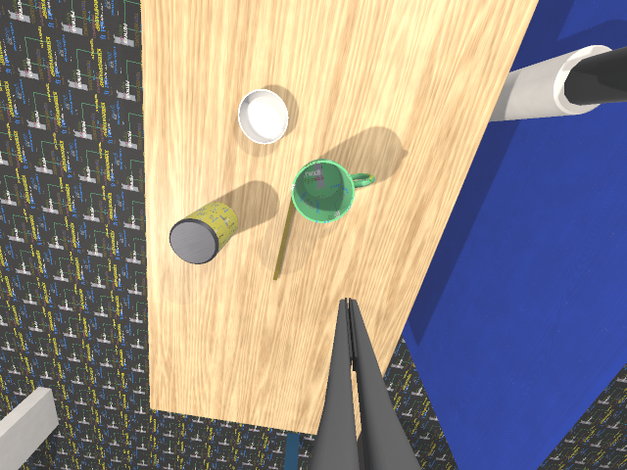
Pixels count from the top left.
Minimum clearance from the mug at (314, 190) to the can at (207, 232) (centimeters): 12.6
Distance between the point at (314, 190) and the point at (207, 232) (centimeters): 19.4
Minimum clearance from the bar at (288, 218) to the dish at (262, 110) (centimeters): 8.8
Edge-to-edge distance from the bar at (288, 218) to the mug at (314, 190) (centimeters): 1.3
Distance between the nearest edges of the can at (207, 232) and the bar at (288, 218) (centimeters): 8.5
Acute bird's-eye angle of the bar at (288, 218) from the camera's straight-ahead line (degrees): 11
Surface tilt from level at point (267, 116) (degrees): 0
